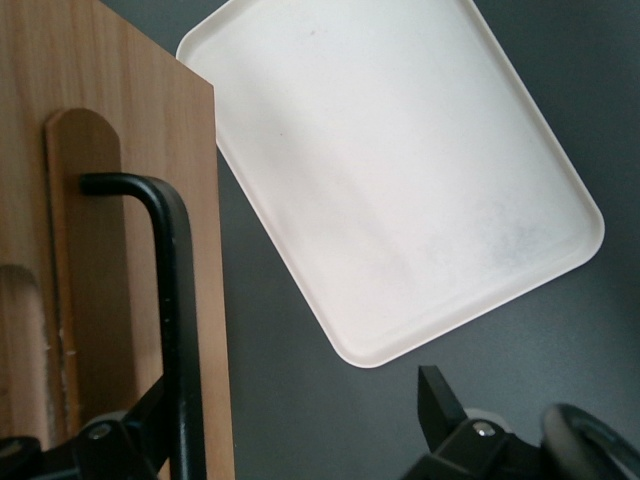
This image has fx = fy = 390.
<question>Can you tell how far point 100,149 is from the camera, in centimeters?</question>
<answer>approx. 14.0 cm</answer>
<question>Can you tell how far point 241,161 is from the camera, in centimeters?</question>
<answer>approx. 39.2 cm</answer>
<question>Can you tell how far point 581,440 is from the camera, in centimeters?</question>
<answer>approx. 8.8 cm</answer>
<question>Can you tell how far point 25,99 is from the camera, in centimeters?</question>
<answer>approx. 11.7 cm</answer>
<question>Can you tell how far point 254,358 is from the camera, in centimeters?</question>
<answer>approx. 41.0 cm</answer>
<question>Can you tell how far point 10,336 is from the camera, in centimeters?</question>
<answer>approx. 11.0 cm</answer>
